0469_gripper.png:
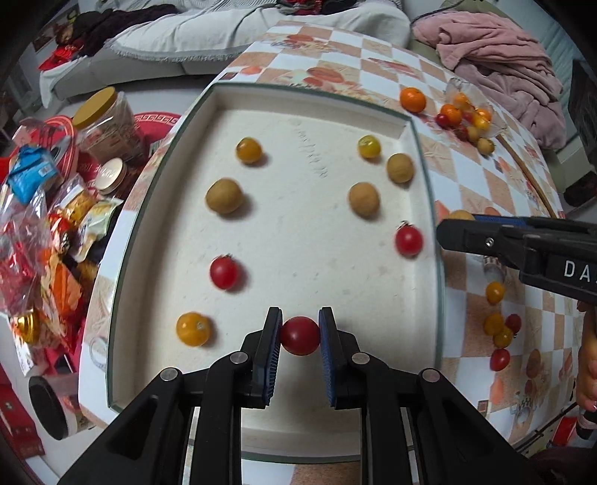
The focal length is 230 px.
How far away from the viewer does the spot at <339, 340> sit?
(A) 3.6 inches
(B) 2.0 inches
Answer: A
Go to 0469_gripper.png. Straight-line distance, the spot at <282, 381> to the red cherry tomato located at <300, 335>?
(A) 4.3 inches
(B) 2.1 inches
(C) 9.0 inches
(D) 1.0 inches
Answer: B
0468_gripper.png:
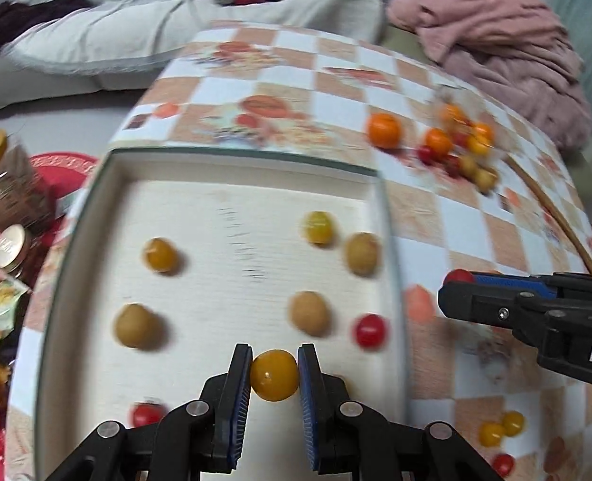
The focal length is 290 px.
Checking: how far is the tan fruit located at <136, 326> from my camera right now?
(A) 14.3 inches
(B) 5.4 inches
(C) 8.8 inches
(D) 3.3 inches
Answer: B
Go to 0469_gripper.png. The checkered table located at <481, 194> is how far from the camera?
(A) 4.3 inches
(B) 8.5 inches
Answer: B
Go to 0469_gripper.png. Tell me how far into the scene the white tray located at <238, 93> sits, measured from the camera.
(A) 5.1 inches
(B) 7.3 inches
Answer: B
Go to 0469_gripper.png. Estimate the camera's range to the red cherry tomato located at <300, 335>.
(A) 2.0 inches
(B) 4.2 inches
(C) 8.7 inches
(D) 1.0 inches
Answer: B
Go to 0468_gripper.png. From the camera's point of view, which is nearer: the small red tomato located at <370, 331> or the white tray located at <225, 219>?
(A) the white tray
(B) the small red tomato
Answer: B
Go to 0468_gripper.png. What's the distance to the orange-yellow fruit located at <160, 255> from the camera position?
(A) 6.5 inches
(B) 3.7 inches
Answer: A
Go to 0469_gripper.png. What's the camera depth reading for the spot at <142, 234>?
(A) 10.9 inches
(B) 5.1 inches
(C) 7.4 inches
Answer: B
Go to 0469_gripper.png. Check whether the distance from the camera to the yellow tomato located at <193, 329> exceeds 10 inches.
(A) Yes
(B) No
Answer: B
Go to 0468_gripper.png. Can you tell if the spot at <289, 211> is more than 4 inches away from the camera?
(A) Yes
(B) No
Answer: A
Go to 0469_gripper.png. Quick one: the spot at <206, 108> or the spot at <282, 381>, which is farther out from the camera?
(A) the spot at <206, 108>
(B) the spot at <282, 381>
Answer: A
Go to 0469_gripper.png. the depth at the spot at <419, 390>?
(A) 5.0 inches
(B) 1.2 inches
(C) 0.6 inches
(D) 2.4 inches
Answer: D
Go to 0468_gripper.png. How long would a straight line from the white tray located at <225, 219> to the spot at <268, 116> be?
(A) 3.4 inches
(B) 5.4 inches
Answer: B
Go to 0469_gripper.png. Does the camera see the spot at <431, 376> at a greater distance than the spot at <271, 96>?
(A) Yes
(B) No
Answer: B
